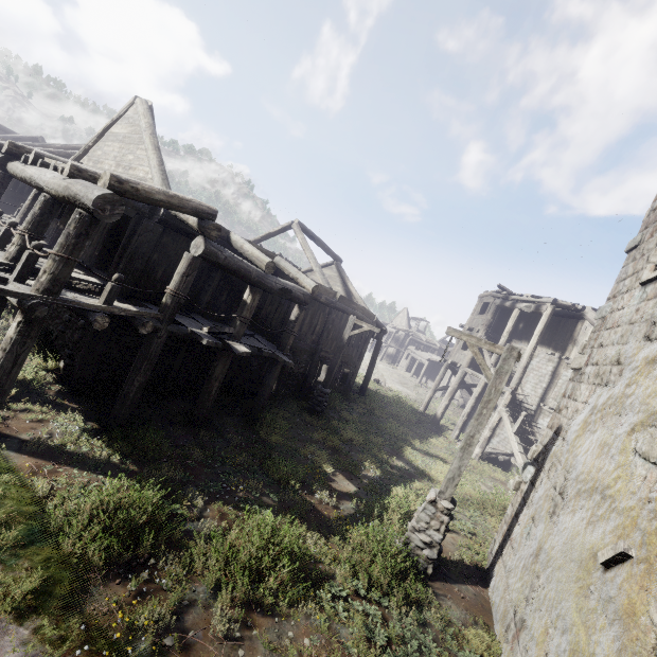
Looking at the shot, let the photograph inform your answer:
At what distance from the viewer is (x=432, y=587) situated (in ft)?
22.2

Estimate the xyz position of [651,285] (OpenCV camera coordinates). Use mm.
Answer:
(5759, -764, 6073)

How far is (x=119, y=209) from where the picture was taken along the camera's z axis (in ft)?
21.6

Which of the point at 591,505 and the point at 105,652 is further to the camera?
the point at 591,505

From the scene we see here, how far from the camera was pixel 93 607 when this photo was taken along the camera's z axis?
13.5 ft

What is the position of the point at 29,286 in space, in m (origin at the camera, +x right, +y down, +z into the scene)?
(-6.10, -0.85, 6.89)

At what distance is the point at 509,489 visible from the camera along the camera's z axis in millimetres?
16459

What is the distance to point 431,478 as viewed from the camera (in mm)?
13312

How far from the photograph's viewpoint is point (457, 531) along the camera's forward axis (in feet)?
32.3

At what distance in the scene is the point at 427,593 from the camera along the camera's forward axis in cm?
650

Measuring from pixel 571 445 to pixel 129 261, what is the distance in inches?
437

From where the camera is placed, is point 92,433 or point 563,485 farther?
point 92,433

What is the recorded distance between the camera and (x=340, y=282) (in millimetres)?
22885

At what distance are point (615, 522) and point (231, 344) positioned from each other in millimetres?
8302

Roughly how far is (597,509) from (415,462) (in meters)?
10.4

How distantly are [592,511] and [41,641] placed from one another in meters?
6.72

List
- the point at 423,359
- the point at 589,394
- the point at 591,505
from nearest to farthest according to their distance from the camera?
the point at 591,505
the point at 589,394
the point at 423,359

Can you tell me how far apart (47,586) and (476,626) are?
21.8ft

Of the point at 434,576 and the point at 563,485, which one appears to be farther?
the point at 434,576

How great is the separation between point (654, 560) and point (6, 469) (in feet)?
29.7

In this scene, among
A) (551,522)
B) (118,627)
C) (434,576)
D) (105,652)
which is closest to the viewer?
(105,652)

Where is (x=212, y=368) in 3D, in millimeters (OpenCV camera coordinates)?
(-3424, 1174, 9983)

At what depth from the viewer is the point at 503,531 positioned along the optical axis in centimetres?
800
